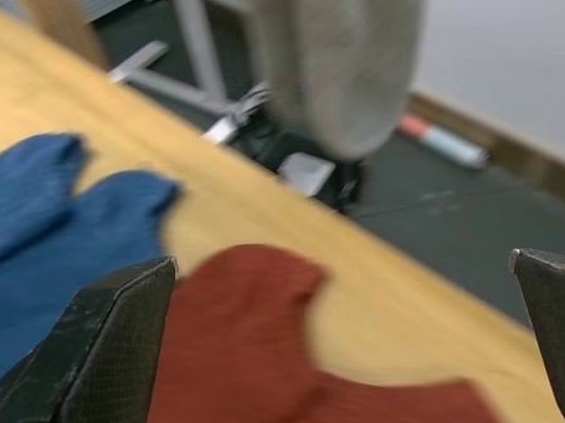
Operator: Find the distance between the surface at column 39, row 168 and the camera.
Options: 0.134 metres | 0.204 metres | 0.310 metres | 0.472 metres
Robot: 0.310 metres
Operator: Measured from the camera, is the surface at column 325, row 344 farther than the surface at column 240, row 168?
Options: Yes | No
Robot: No
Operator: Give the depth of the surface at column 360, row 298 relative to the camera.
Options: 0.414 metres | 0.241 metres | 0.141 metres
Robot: 0.241 metres
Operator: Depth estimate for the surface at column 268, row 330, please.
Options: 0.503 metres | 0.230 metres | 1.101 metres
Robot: 0.230 metres
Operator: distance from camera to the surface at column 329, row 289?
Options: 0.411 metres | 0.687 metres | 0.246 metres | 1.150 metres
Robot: 0.246 metres
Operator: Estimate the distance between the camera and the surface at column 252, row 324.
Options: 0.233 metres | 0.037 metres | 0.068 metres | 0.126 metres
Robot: 0.233 metres
